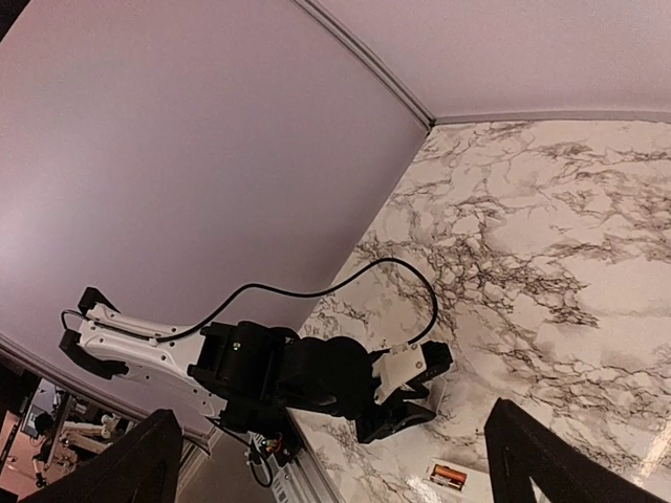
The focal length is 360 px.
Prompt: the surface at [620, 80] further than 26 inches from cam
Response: No.

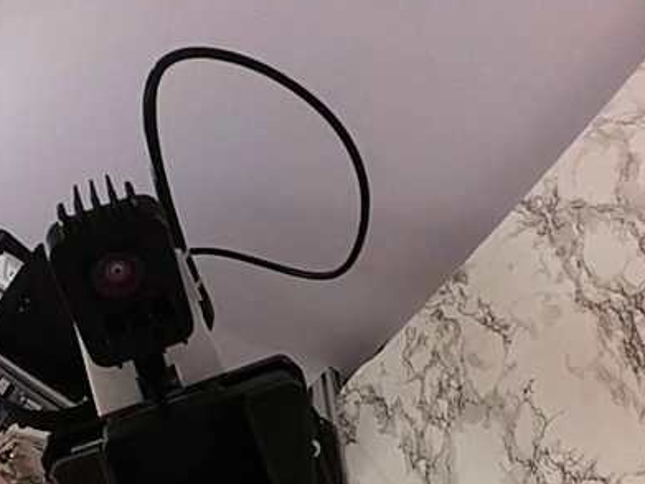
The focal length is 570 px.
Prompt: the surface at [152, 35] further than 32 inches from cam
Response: No.

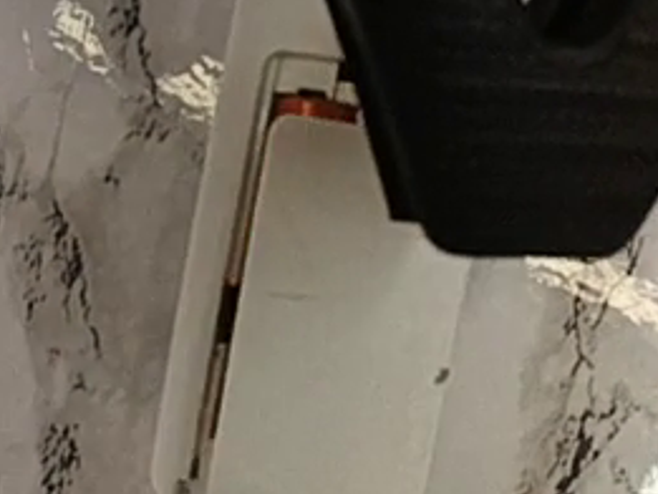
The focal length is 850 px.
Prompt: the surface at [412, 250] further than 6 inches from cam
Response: No.

